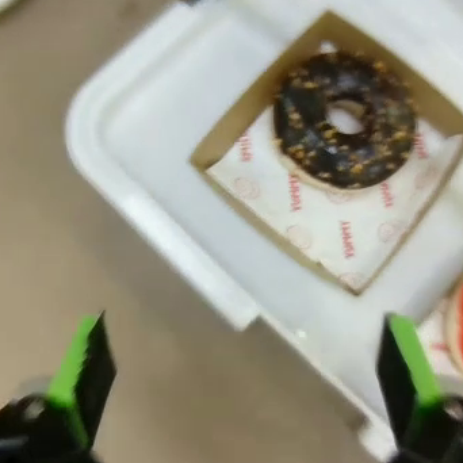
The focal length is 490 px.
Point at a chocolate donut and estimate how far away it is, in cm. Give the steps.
Pixel: (347, 160)
Opposite edges: (274, 120), (414, 120)
Size in pixels = 414 − 274 = 140 px
Real size ≈ 8.9 cm
Depth = focal length × real size / size in pixels = 490 × 8.9 / 140 = 31.1 cm
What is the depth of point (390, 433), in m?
0.26
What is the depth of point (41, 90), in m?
0.33
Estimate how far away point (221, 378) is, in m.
0.29
